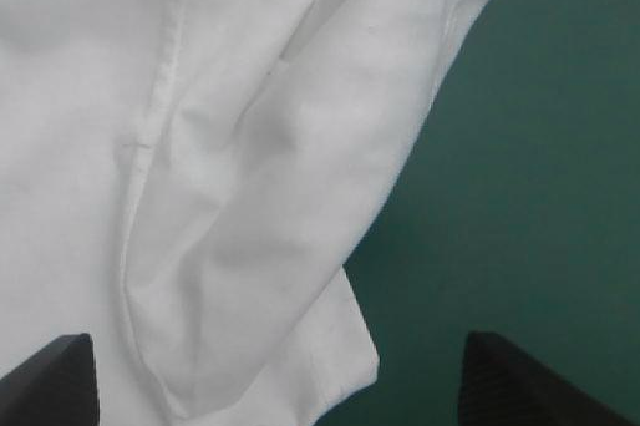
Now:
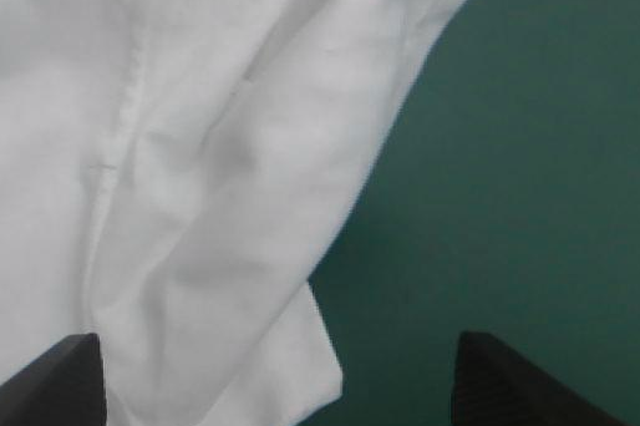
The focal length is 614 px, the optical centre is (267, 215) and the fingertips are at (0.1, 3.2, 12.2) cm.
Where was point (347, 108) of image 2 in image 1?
[387, 87]
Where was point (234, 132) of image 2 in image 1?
[271, 112]
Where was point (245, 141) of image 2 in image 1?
[284, 121]
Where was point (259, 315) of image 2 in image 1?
[296, 297]
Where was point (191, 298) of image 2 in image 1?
[227, 278]
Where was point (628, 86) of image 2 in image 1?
out of view
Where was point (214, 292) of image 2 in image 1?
[252, 272]
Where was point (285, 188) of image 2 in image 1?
[325, 169]
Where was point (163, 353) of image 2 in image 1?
[200, 332]
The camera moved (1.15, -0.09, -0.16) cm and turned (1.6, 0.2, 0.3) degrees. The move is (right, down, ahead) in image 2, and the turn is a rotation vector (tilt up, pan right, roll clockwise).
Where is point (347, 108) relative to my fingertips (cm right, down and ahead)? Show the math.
Same point in image 1: (387, 87)
Lens distortion: small
Corrected for the turn = (387, 87) rotated by (-1.6, -0.2, -0.3) degrees = (384, 104)
Disparity in x = 384 - 347 = 37 px
Pixels from centre = 384 - 267 = 117 px
Depth = (focal length * move right - pixels from centre * move ahead) / disparity = (614 * 1.15 - 117 * (-0.16)) / 37 = (706.1 - (-18.72)) / 37 = 724.82 / 37 = 19.6 cm
Right of the camera = (x - centre x) * depth / focal length = (347 - 267) * 19.6 / 614 = 2.6 cm
Down from the camera = (y - centre y) * depth / focal length = (108 - 215) * 19.6 / 614 = -3.4 cm
From the fingertips = (right, down, depth) - fingertips = (2.6, -3.4, 19.6) - (0.1, 3.2, 12.2) = (2.5, -6.6, 7.4) cm
Between the fingers? no
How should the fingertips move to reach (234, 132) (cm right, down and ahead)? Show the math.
Same point in image 1: (271, 112)
Lens distortion: small
Corrected for the turn = (271, 112) rotated by (-1.6, -0.2, -0.3) degrees = (268, 130)
Disparity in x = 268 - 234 = 34 px
Pixels from centre = 268 - 267 = 1 px
Depth = (focal length * move right - pixels from centre * move ahead) / disparity = (614 * 1.15 - 1 * (-0.16)) / 34 = (706.1 - (-0.16)) / 34 = 706.26 / 34 = 20.8 cm
Right of the camera = (x - centre x) * depth / focal length = (234 - 267) * 20.8 / 614 = -1.1 cm
Down from the camera = (y - centre y) * depth / focal length = (132 - 215) * 20.8 / 614 = -2.8 cm
From the fingertips = (right, down, depth) - fingertips = (-1.1, -2.8, 20.8) - (0.1, 3.2, 12.2) = (-1.2, -6.0, 8.6) cm
Between the fingers? no
